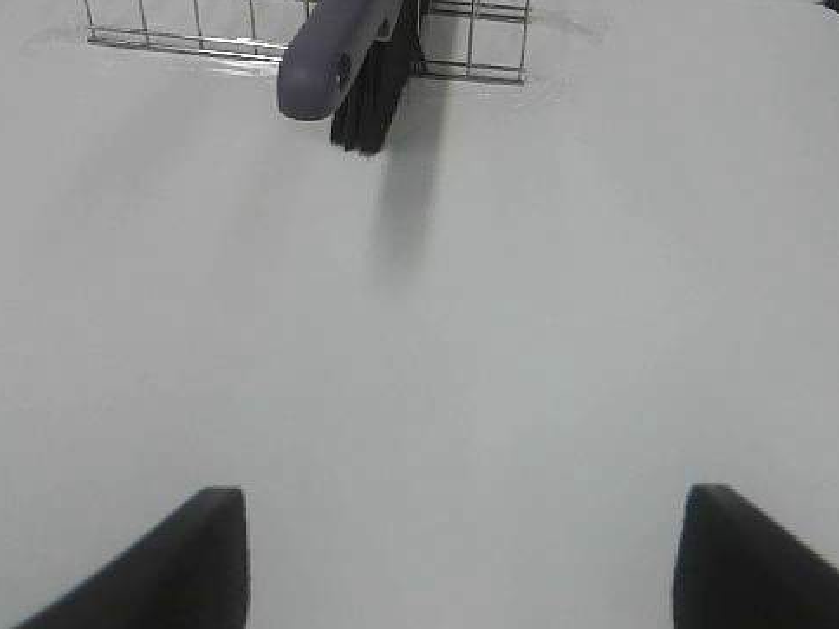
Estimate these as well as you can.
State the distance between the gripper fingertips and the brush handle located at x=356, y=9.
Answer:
0.347 m
